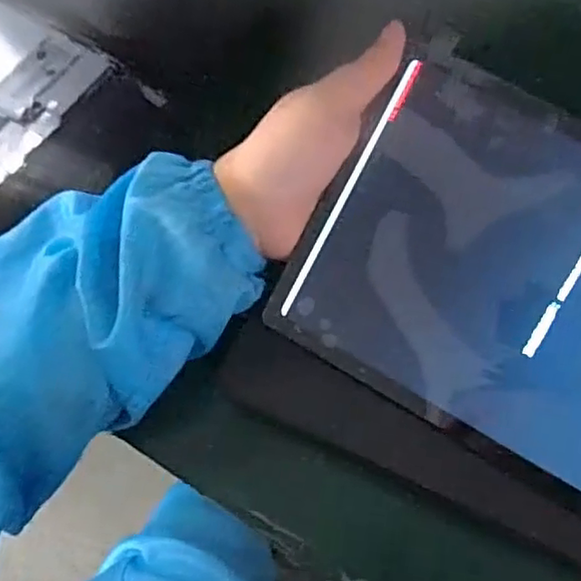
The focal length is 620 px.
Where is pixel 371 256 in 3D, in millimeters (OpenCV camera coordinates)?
(40, -16, 297)

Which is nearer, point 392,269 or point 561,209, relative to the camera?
point 561,209

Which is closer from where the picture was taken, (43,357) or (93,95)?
(43,357)

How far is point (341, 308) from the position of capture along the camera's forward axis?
302mm

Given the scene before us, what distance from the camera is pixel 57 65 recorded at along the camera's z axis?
13.91 inches

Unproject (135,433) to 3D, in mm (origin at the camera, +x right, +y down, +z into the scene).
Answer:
(-78, 76, 336)

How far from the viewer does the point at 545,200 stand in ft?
0.876

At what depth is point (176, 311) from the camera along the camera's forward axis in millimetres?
298

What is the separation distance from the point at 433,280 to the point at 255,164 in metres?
0.096

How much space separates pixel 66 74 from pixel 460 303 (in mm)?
231

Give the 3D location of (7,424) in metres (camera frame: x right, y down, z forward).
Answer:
(-0.118, 0.059, 0.285)

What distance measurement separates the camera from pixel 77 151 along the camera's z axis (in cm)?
35.4

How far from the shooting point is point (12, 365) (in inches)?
11.30

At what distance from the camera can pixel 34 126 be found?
0.344m

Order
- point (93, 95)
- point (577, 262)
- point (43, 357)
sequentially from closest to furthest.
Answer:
point (577, 262), point (43, 357), point (93, 95)

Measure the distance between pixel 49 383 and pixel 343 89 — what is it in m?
0.184

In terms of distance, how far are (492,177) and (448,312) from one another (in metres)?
0.064

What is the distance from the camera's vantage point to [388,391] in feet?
0.958

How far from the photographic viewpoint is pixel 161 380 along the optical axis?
310 mm

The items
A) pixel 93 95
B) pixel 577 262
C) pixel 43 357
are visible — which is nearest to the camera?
pixel 577 262

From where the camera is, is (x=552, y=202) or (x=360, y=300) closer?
(x=552, y=202)

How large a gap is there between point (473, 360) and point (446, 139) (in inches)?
4.04

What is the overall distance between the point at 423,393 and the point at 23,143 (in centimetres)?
23.0
